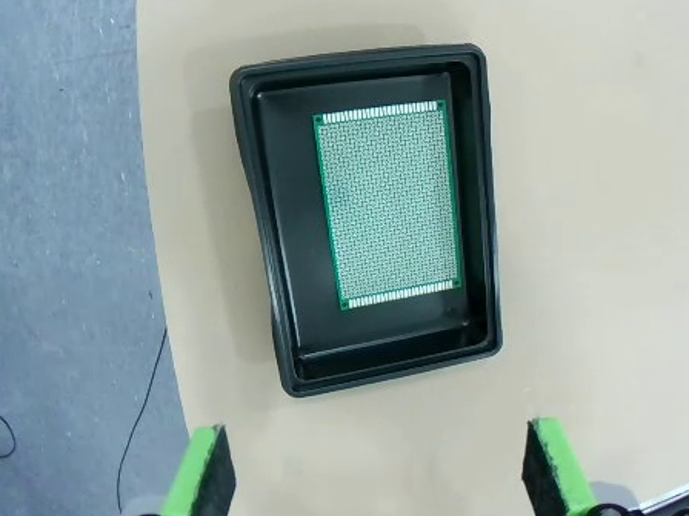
* **tabletop pixel:** (625, 120)
